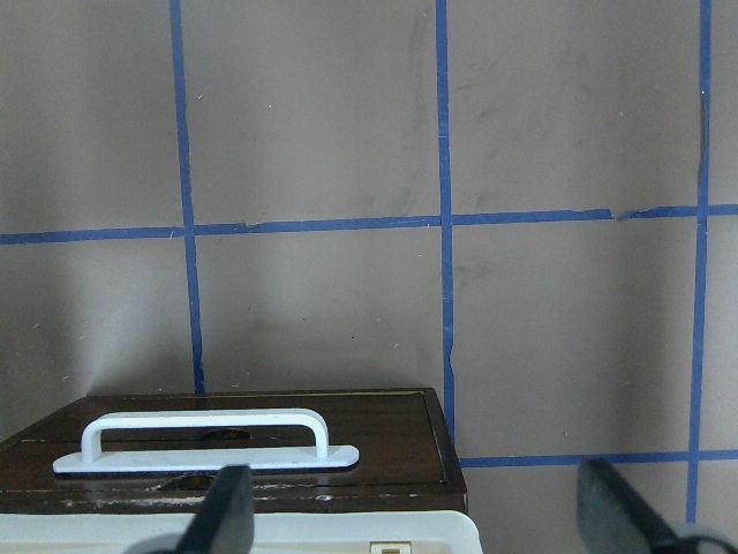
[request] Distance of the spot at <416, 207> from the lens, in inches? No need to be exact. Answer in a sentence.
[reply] The distance between the lens and the spot at <416, 207> is 20 in.
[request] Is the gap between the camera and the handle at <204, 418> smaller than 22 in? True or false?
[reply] true
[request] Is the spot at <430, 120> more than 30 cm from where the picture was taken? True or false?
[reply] true
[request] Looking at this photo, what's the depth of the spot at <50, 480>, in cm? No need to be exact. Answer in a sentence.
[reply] From the lens, the spot at <50, 480> is about 35 cm away.
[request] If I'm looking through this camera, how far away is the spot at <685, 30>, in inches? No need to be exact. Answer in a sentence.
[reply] Looking through the camera, the spot at <685, 30> is about 19 in away.
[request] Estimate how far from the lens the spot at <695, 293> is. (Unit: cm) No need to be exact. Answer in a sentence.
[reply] The spot at <695, 293> appears at a camera distance of 51 cm.
